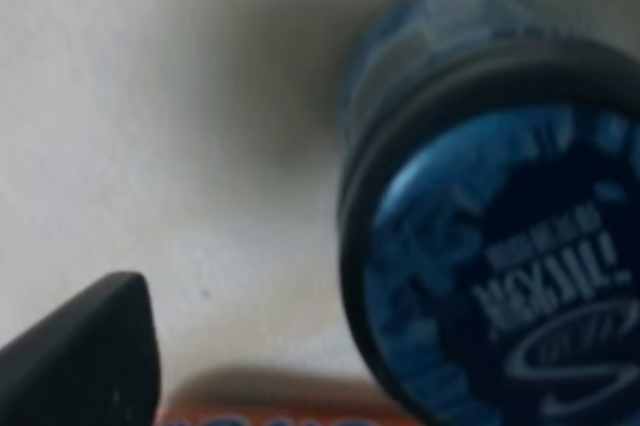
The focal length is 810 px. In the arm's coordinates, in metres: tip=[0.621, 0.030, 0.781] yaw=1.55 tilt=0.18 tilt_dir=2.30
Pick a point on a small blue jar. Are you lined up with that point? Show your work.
Small blue jar: at (555, 268)
Going straight down, the gripper lands at: (418, 205)
Error right in the image ≈ 0.005 m
Error up in the image ≈ 0.024 m (measured in the arm's xy plane; from this camera angle, the point appears below the landing spot)
Image right, in the arm's axes = (cos(yaw), sin(yaw)) = (cos(1.55), sin(1.55)) = (0.021, 1.000)
Image up, in the arm's axes = (-sin(yaw), cos(yaw)) = (-1.000, 0.021)
Move = error right × image right + error up × image up = 0.005 × (0.021, 1.000) + 0.024 × (-1.000, 0.021) = (-0.024, 0.006) m
Goal = tip + move = (0.621, 0.030) + (-0.024, 0.006) = (0.597, 0.036) m
Distance to move = √((-0.024)² + 0.006²) = 0.025 m
Lined up (within 0.02 m)? 0.025 ≥ 0.02, so no
